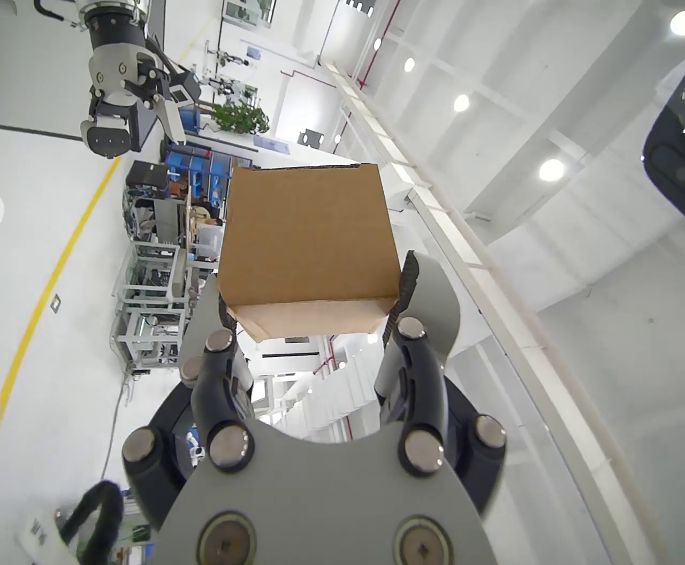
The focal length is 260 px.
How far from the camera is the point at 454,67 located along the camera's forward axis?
388.0cm

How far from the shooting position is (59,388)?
6.575 feet

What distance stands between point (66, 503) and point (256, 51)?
315.70 inches

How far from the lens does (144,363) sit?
148.96 inches

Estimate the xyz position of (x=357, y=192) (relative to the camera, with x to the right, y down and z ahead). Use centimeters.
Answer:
(1.2, -4.2, 12.9)

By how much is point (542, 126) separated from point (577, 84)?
513mm

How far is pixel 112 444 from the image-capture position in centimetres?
321.2

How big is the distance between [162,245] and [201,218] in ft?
2.670

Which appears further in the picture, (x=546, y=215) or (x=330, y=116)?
(x=330, y=116)

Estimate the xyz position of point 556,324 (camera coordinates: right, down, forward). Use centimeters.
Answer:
(281.2, 59.8, 309.9)

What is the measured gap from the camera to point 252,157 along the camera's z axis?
4939 millimetres

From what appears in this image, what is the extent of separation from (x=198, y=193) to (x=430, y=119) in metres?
4.466

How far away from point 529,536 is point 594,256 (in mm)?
3092

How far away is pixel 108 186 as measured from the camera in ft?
8.981

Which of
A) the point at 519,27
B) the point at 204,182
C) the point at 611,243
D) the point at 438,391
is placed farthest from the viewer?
the point at 204,182

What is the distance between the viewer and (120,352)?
339.8cm

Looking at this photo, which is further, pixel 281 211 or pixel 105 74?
pixel 105 74

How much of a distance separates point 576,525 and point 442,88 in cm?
597.7

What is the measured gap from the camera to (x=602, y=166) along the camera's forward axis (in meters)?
2.423

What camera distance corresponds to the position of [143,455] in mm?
65

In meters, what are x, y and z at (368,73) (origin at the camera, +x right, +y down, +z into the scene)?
(0.875, -5.031, 6.133)

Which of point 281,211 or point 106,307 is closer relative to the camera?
point 281,211

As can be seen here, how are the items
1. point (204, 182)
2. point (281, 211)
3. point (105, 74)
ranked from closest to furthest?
point (281, 211) < point (105, 74) < point (204, 182)
